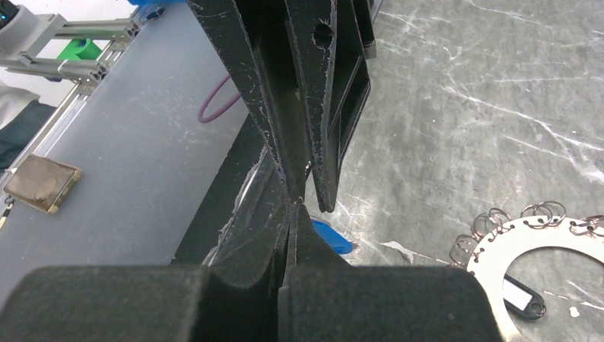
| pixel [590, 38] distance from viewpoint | 34.7 cm |
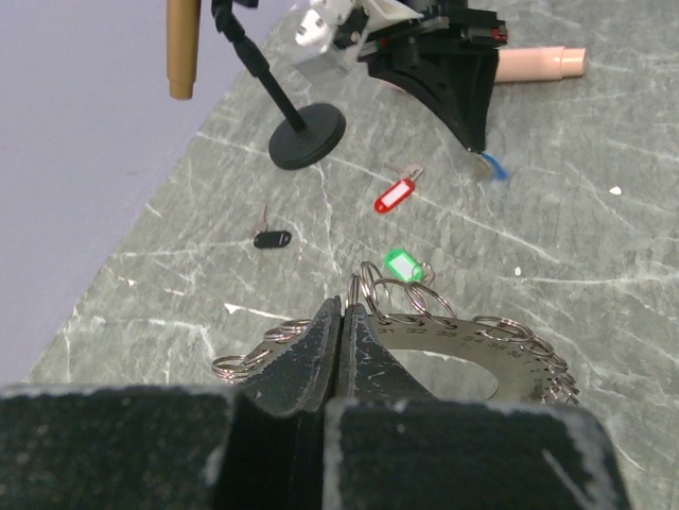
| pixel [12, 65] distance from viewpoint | 57.0 cm |
